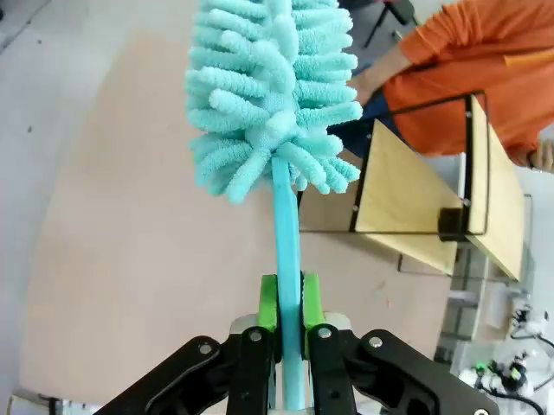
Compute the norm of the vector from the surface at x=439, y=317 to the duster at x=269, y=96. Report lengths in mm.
approx. 1135 millimeters
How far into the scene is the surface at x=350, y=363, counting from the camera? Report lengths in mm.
approx. 95 millimeters
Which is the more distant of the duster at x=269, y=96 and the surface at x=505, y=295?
the surface at x=505, y=295
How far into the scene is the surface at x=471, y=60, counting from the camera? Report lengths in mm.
approx. 572 millimeters
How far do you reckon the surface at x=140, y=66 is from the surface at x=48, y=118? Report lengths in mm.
approx. 169 millimeters
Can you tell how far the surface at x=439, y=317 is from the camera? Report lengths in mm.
approx. 990 millimeters
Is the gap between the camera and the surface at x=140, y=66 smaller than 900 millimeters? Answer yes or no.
yes
